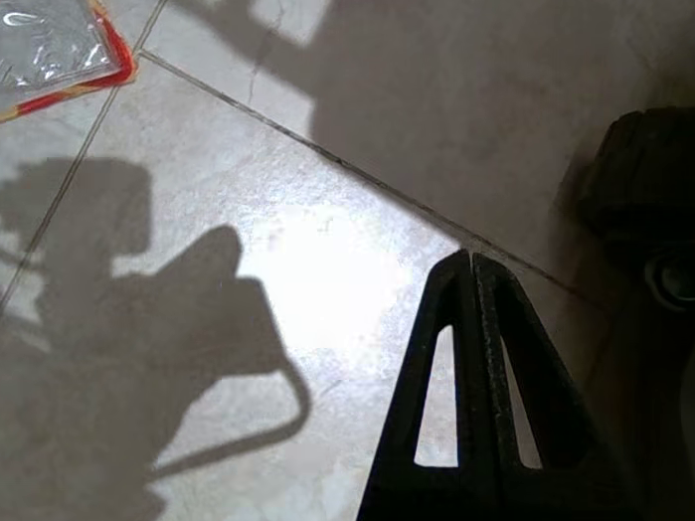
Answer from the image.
Give me the depth of the spot at pixel (257, 258). Round it.
=> approx. 0.37 m
Guess how far the spot at pixel (168, 434) is from the lens. Round it.
=> approx. 0.35 m
Let me know the depth of the spot at pixel (218, 400). Round it.
=> approx. 0.36 m
What's the z-distance of the spot at pixel (49, 395) from the camera? Round it.
=> approx. 0.34 m
distance from camera to the spot at pixel (436, 448)? Round it.
=> approx. 0.40 m
From this vantage point, how far off is the spot at pixel (134, 513)? Round it.
=> approx. 0.35 m
How far into the scene is the spot at pixel (26, 384), counting from the camera? Round it.
=> approx. 0.34 m
